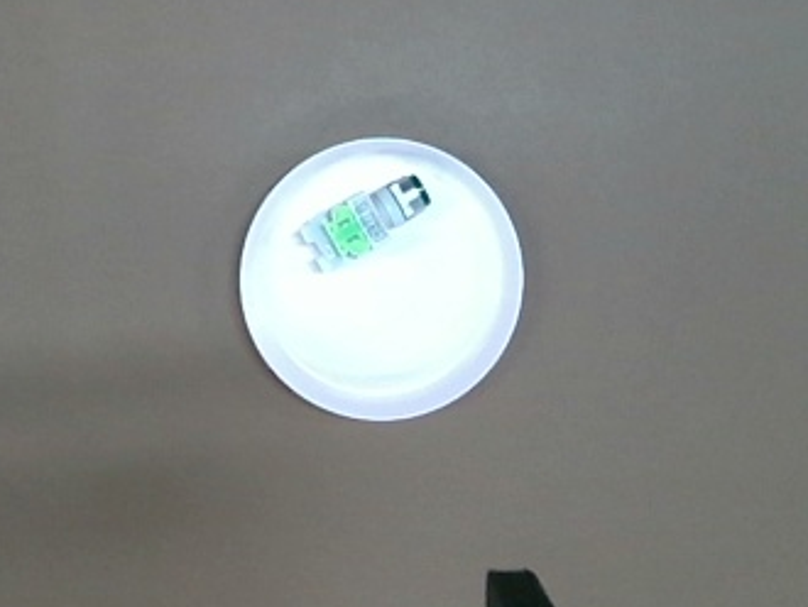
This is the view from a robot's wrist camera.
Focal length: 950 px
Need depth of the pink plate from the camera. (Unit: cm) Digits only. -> 63.1
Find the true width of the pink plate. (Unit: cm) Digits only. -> 18.4
